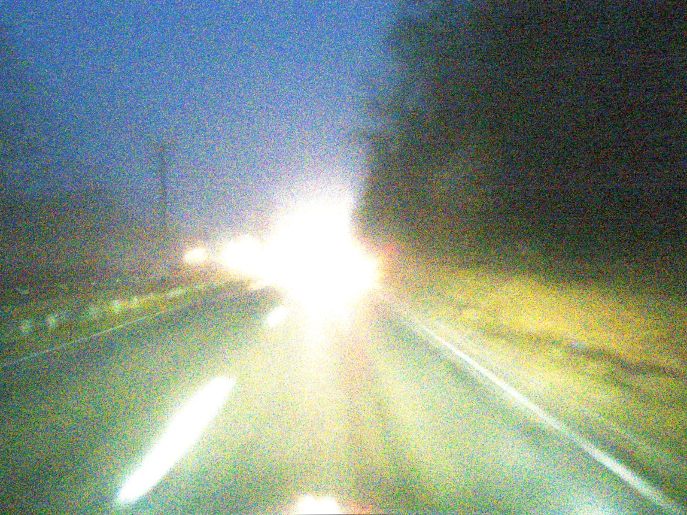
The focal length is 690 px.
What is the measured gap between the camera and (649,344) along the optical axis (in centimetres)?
937

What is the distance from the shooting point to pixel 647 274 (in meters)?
14.8

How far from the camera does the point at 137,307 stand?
21.4m

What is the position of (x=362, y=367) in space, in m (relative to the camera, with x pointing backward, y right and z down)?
(-9.37, 0.26, 1.41)

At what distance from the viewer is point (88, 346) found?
12769mm

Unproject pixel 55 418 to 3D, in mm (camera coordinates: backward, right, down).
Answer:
(-6792, -2821, 1503)

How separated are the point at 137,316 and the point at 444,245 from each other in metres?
26.2

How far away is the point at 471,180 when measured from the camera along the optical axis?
33.8 metres

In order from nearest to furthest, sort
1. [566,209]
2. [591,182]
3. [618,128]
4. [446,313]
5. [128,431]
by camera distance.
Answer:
[128,431] < [446,313] < [618,128] < [591,182] < [566,209]

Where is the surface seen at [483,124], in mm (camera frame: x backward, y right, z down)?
(-26449, 5345, -4834)

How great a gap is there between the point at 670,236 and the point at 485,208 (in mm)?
15478

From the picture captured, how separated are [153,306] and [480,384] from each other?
1516 cm

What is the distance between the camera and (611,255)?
18261mm

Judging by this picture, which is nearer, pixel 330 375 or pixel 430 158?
pixel 330 375

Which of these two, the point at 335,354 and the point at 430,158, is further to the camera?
the point at 430,158

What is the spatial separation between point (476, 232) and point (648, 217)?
1873cm

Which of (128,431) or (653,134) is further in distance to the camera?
(653,134)

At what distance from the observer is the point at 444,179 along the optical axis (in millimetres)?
39731

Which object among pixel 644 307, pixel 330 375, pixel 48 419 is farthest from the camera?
pixel 644 307

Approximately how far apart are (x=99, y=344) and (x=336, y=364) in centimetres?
542

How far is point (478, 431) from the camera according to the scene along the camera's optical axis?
634cm

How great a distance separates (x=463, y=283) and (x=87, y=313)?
11698 mm

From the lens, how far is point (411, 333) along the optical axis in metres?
13.2
